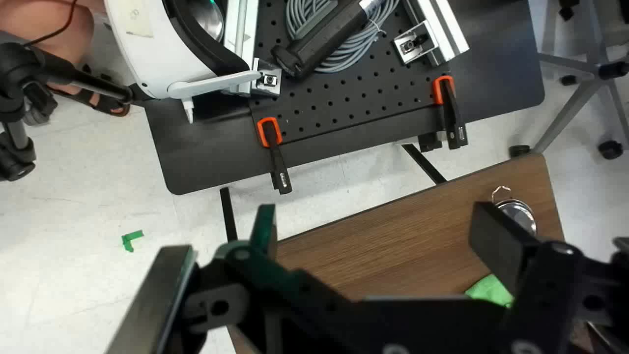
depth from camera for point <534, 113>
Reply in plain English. The z-distance from the camera to point <534, 113> is 1393 millimeters.
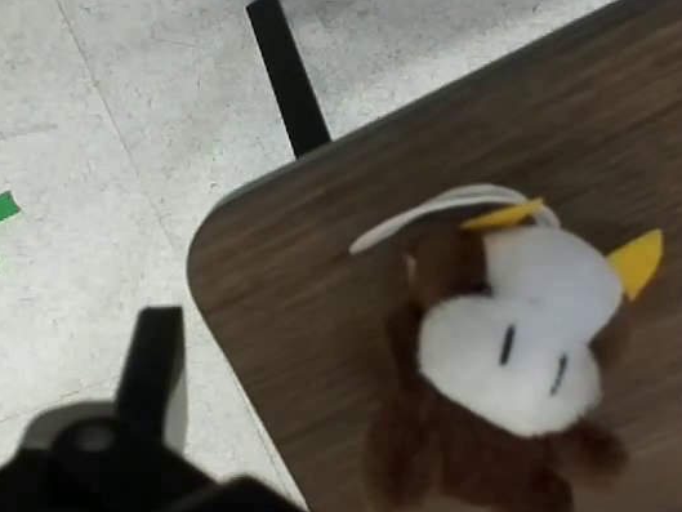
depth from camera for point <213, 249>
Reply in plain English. The z-distance from the camera to point <213, 249> is 205 millimeters.
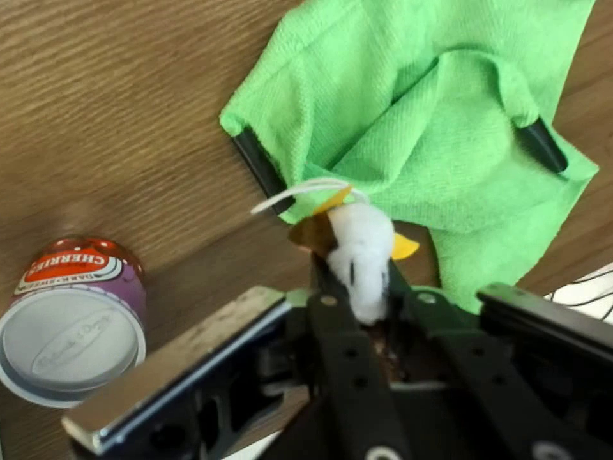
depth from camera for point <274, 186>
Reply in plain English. The z-distance from the camera to point <274, 186> is 257 millimeters.
